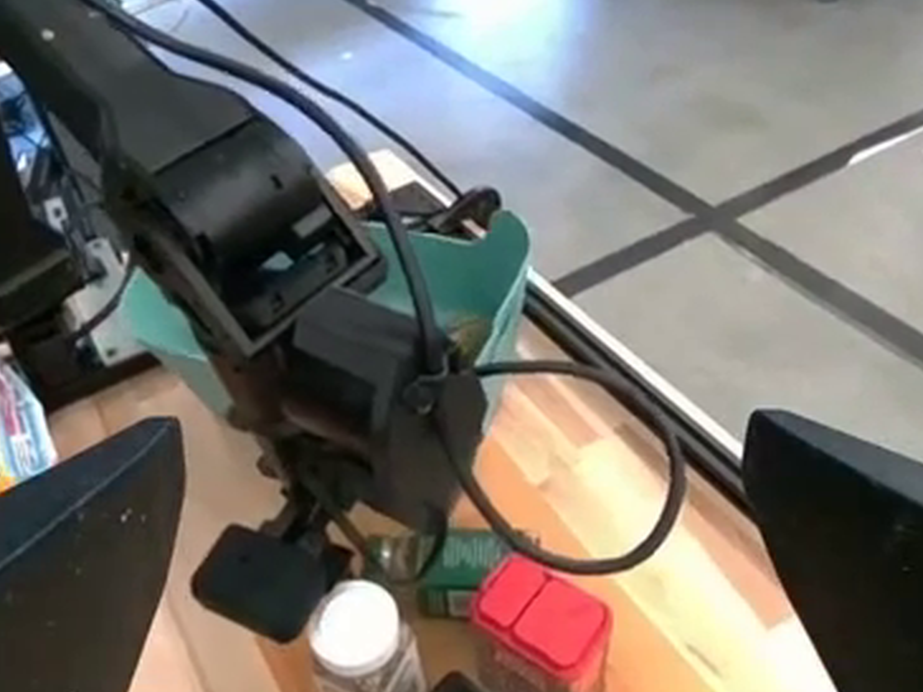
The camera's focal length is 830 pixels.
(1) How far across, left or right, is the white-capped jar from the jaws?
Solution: 31 millimeters left
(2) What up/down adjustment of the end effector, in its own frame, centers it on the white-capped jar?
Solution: 225 millimeters down
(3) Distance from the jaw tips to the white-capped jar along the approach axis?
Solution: 216 millimeters
